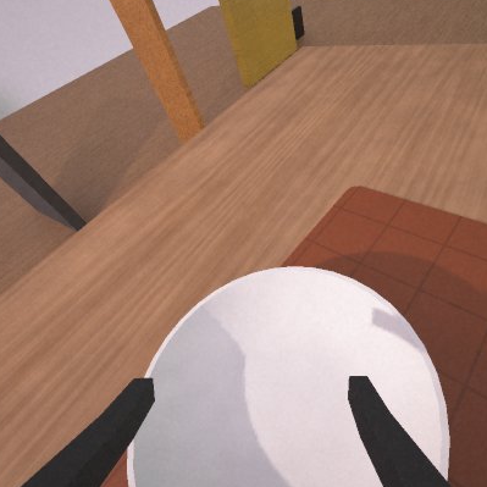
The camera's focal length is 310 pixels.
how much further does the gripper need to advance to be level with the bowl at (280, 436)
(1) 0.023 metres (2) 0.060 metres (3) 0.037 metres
(3) 0.037 metres

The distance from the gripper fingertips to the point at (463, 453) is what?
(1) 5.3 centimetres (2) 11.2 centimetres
(2) 11.2 centimetres

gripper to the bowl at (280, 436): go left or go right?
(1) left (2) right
(2) right

